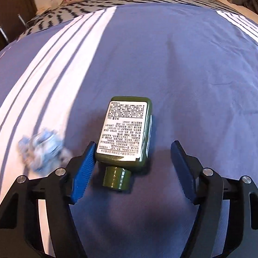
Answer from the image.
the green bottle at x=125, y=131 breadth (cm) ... 4
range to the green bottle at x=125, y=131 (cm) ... 11
